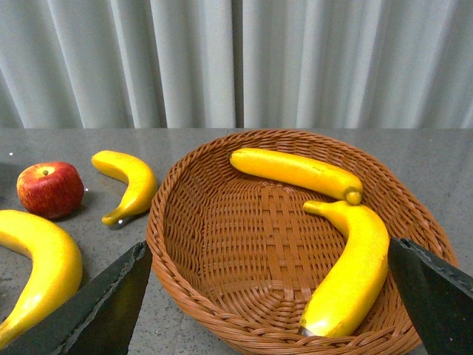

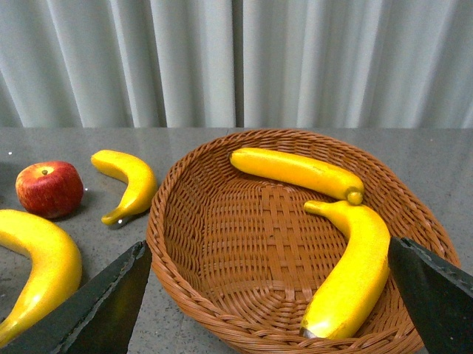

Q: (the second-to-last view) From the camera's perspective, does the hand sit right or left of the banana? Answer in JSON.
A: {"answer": "right"}
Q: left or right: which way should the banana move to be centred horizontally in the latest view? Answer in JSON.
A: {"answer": "right"}
